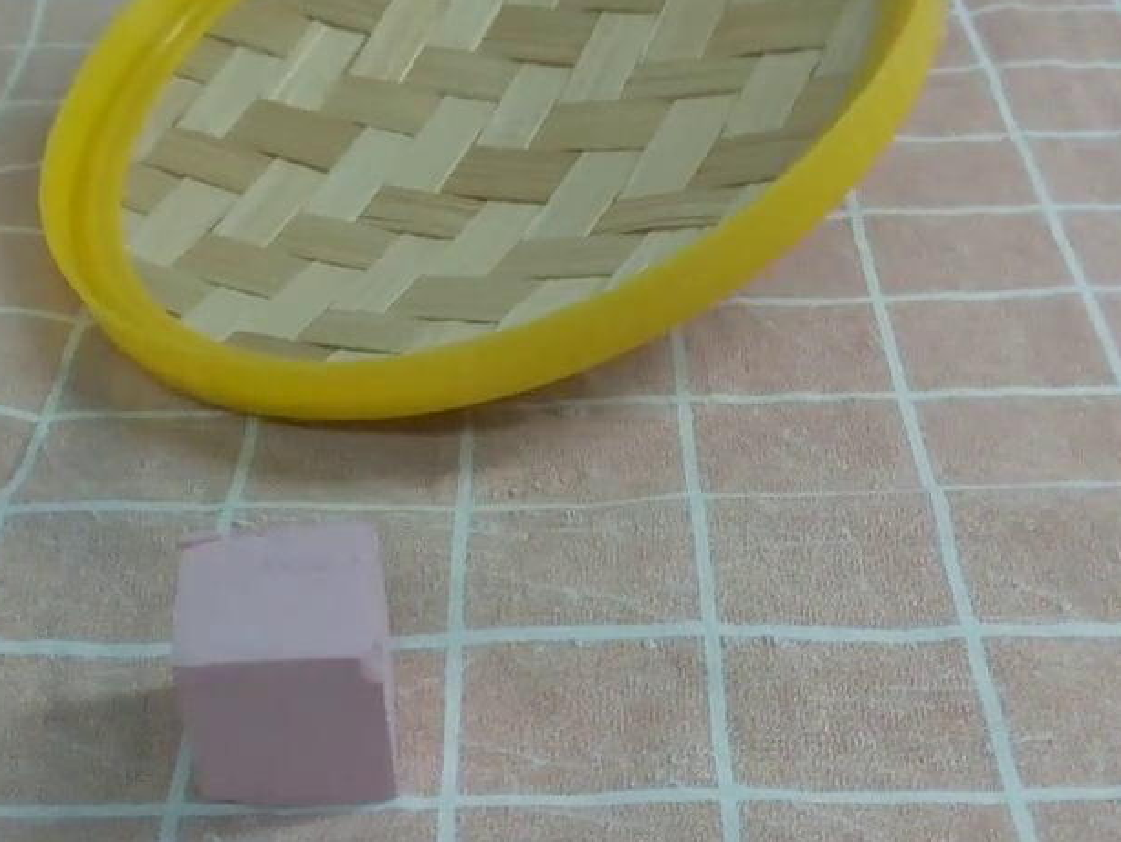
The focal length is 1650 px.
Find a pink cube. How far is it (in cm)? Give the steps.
Location: (285, 673)
Edges: (272, 531), (293, 806)
Size in pixels = sqrt((293 - 272)^2 + (806 - 531)^2) = 276 px
Physical size ≈ 4.7 cm
Depth = focal length * physical size / size in pixels = 1650 * 4.7 / 276 = 28.1 cm
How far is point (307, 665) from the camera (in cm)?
26.3
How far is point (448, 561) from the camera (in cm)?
33.0
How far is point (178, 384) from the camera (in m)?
0.374
